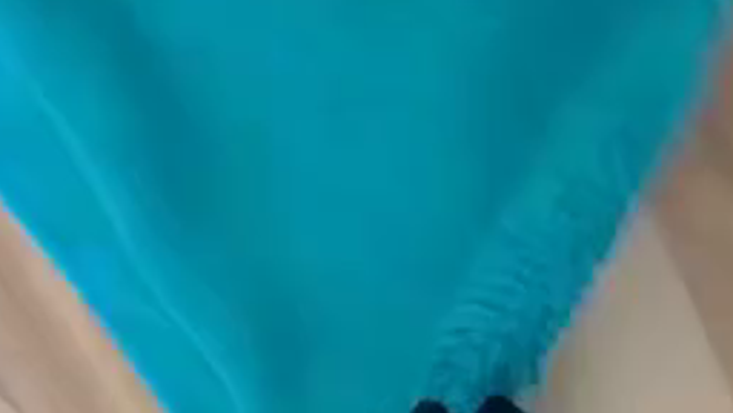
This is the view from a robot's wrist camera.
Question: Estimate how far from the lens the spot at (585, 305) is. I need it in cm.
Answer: about 17.0 cm

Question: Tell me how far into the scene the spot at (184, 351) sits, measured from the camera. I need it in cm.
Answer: about 20.1 cm

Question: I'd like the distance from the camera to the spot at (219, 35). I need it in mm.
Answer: about 172 mm

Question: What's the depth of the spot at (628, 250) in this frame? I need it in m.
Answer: about 0.164 m

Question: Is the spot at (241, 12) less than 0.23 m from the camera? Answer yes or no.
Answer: yes

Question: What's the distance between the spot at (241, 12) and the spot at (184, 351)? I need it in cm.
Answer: about 7.5 cm

